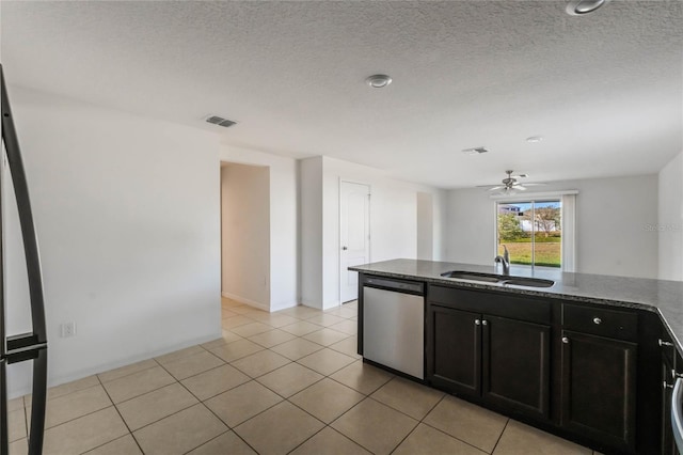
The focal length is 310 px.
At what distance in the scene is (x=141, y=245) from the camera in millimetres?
2988

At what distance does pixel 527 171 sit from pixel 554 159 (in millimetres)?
1040

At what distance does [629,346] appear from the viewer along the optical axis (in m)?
1.68

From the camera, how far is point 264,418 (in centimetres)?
213

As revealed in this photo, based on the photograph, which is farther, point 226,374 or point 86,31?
point 226,374

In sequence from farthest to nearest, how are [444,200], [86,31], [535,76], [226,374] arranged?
[444,200]
[226,374]
[535,76]
[86,31]

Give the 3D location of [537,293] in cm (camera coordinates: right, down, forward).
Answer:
(124, 42, 198)

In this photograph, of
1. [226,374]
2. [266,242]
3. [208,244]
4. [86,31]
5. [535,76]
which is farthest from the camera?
[266,242]

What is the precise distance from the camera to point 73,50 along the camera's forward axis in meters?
1.88

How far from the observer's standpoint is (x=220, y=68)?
81.9 inches

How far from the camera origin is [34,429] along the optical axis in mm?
1011

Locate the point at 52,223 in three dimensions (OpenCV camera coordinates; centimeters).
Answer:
(-232, -3, 251)

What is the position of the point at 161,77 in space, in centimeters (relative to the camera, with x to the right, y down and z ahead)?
(-127, -106, 221)

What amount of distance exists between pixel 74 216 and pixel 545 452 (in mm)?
3780

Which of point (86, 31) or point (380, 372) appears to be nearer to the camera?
point (86, 31)

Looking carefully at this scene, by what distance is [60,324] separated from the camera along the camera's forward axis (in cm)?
255

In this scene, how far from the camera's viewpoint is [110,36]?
174 centimetres

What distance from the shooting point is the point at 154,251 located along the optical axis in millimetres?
3076

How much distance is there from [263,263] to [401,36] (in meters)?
3.76

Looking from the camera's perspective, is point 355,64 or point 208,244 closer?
point 355,64

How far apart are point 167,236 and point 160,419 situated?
5.53 feet

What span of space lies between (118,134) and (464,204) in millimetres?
7865

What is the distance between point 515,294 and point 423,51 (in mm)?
1637
